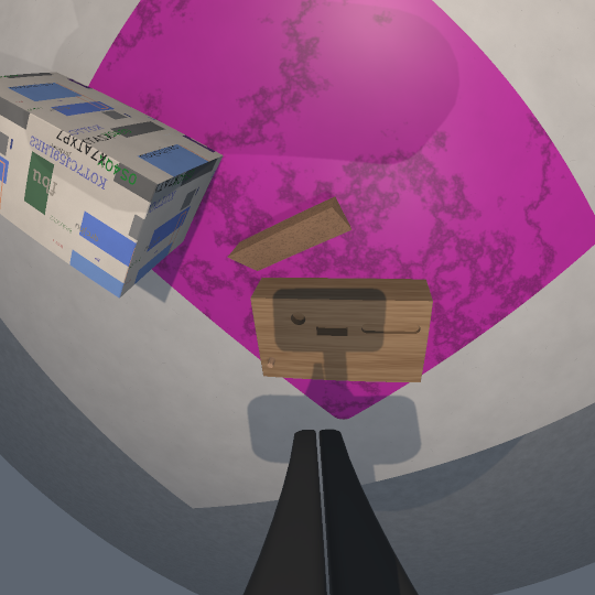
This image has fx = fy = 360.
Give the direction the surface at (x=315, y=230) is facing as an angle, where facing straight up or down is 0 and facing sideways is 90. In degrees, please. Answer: Approximately 47 degrees
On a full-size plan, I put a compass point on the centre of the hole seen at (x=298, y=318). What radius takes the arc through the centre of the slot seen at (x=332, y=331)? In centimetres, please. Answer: Approximately 3.7 cm
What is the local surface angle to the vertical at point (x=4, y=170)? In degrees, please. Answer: Approximately 90 degrees
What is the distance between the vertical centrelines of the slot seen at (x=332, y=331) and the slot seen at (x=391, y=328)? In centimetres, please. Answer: Approximately 6.0 cm
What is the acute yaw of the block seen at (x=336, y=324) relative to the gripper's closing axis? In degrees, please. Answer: Approximately 5 degrees
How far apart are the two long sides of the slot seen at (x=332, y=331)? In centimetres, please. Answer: Approximately 1.1 cm
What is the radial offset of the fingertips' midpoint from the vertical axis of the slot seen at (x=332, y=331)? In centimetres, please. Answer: Approximately 12.3 cm
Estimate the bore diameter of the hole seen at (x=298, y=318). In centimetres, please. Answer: Approximately 1.5 cm
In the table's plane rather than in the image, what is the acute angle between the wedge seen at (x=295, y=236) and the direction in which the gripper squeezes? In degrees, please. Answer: Approximately 29 degrees
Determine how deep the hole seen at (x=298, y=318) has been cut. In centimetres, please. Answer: Approximately 1.0 cm
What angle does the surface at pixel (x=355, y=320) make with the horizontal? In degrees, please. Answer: Approximately 1 degree
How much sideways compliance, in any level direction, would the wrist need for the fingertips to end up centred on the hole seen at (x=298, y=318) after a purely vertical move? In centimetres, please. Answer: Approximately 11.9 cm
